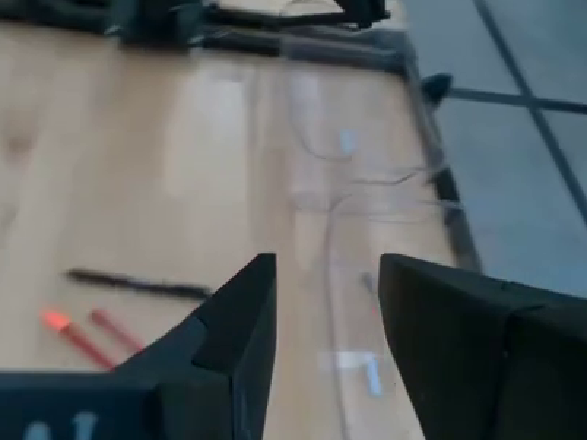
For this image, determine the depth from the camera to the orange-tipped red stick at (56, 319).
about 0.418 m
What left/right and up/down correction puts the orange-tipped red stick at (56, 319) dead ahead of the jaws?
0.207 m left, 0.192 m down
